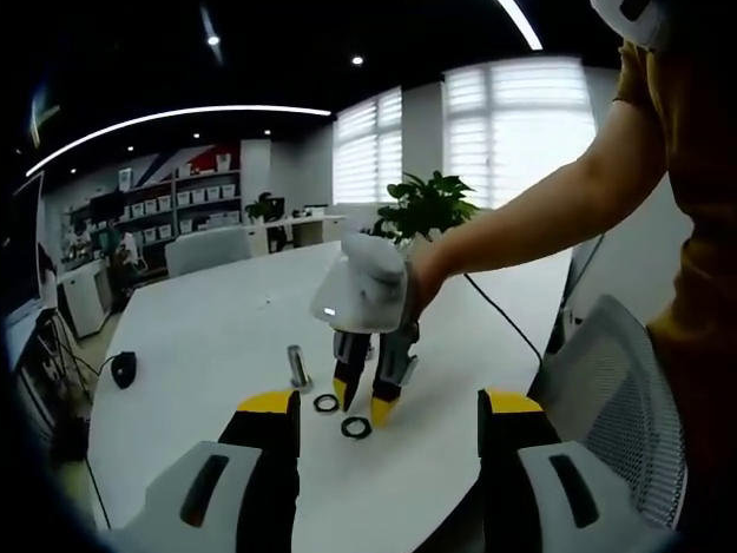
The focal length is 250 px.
nearest to cam (the spot at pixel (x=284, y=166)|the spot at pixel (x=510, y=144)) - The spot at pixel (x=510, y=144)
viewer distance to the upright bolt - 0.30m
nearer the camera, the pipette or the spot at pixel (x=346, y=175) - No pipette in view
further back: the spot at pixel (x=335, y=116) or the spot at pixel (x=589, y=296) - The spot at pixel (x=335, y=116)
